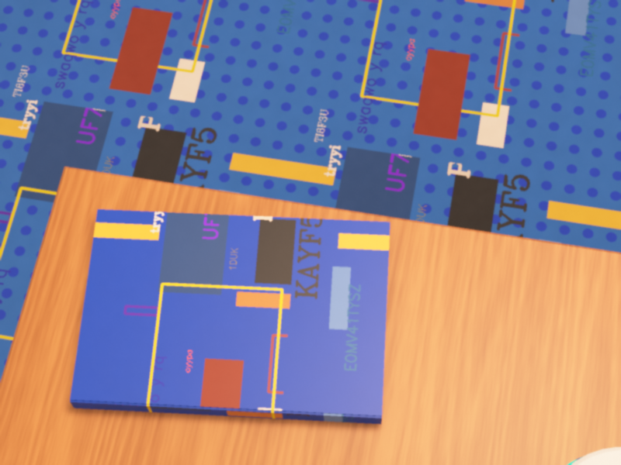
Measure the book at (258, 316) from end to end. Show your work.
Physical size ≈ 16.9 cm
Edge pixels: (83, 308), (385, 323)
Size in pixels = √((385 - 83)² + (323 - 308)²) = 302 px
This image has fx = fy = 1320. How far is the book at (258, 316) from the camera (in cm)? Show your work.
Distance from the camera = focal length × physical size / size in pixels = 1320 × 16.9 / 302 = 73.9 cm
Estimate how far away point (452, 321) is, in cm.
74.2
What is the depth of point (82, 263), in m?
0.764
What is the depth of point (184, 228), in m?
0.758
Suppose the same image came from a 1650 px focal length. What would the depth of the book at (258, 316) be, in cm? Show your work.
Distance from the camera = focal length × physical size / size in pixels = 1650 × 16.9 / 302 = 92.3 cm
